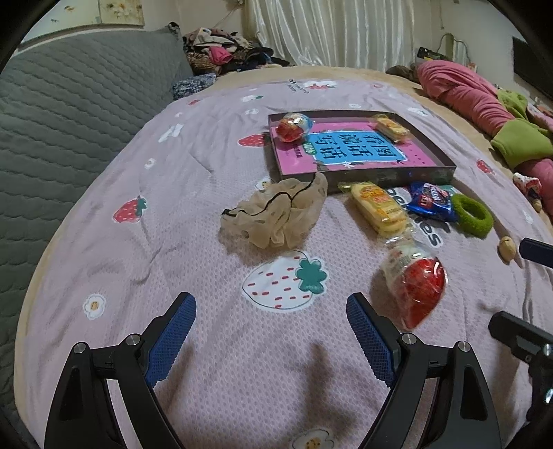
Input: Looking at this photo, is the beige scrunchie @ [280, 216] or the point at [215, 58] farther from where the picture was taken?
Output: The farther one is the point at [215, 58].
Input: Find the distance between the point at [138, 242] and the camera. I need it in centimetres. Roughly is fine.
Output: Looks like 23 centimetres.
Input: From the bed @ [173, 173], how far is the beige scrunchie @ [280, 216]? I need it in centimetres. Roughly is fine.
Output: Estimated: 24 centimetres.
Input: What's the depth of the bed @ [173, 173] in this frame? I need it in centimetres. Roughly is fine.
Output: Around 32 centimetres.
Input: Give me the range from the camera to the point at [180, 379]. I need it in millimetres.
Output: Its depth is about 130 millimetres.
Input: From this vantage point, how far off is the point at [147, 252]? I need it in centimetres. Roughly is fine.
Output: Maybe 22 centimetres.
